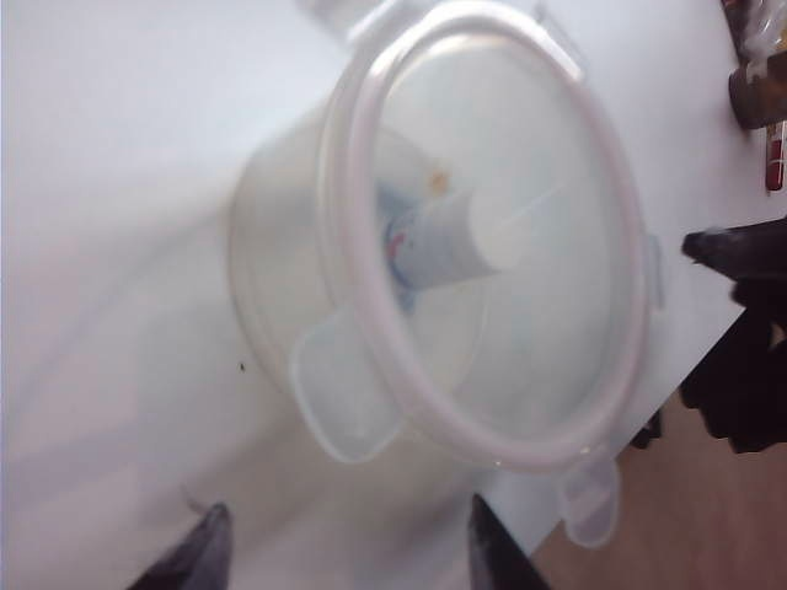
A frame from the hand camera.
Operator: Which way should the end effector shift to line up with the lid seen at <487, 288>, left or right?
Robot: right
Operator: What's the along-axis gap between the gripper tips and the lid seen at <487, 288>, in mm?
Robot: 199 millimeters
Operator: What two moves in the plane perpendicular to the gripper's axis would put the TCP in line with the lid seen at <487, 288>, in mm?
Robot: 52 millimeters right, 61 millimeters down
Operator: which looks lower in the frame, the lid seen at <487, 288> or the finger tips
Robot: the finger tips
